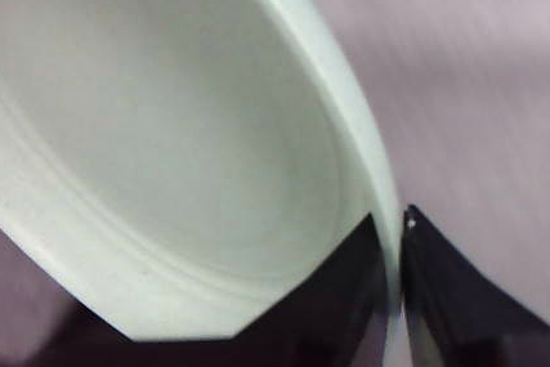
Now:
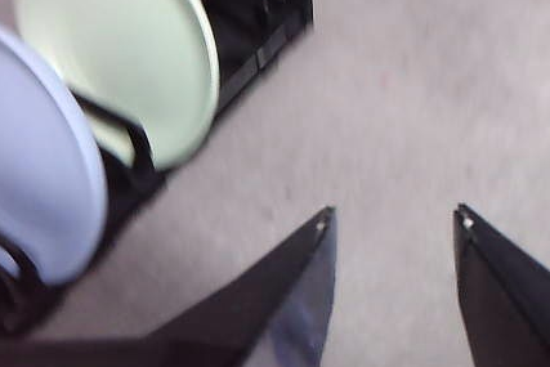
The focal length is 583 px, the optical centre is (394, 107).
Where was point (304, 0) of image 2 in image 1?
hidden
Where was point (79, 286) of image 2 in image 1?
out of view
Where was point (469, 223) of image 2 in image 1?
on the gripper
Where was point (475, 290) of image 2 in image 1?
on the gripper
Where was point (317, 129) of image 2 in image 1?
hidden
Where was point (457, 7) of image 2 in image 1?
[432, 143]
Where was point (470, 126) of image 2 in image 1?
hidden
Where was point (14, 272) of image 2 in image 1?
out of view
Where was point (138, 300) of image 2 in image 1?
out of view
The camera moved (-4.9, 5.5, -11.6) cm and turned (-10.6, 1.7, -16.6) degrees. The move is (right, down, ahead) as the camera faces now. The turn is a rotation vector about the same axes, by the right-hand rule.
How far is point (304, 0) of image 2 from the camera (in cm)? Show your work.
Same point in image 1: hidden, so can't triangulate
Estimated depth ≈ 60.5 cm
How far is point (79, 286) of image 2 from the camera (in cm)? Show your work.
Same point in image 1: out of view, so can't triangulate
Estimated depth ≈ 45.4 cm
